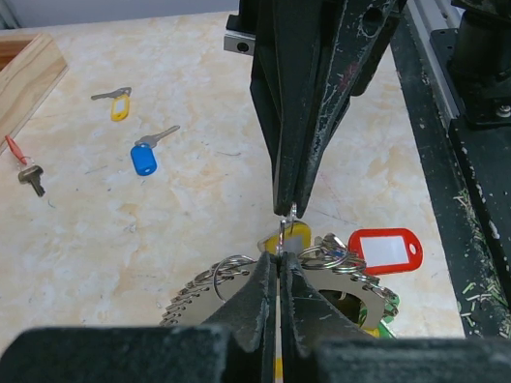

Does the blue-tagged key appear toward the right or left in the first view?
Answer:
left
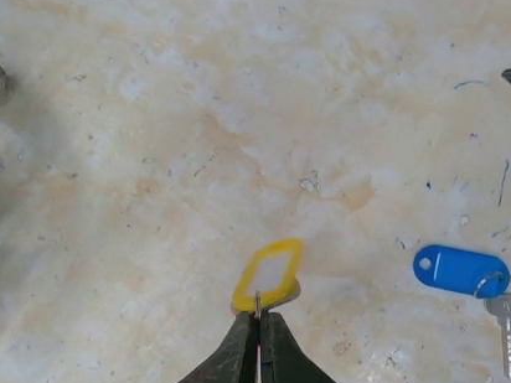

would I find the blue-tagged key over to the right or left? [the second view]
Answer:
right
